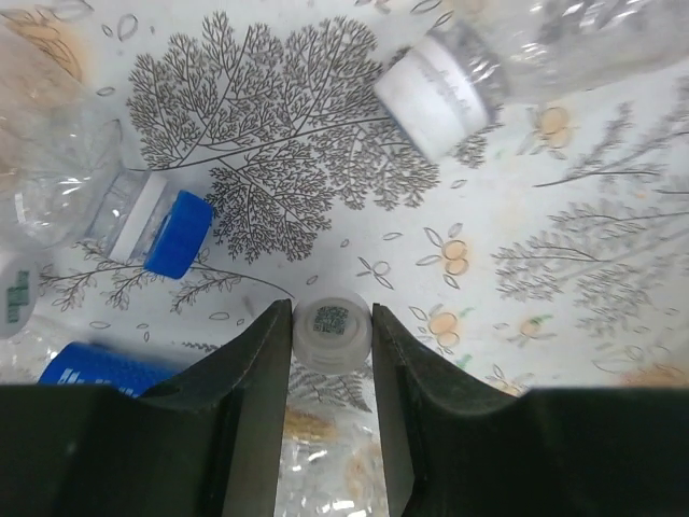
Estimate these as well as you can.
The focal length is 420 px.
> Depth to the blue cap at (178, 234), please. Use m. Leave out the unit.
0.134
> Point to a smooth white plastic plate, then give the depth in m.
can't see any smooth white plastic plate
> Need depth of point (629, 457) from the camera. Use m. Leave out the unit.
0.031
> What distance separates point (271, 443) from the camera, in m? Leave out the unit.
0.100
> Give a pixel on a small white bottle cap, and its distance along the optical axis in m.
(333, 323), 0.149 metres
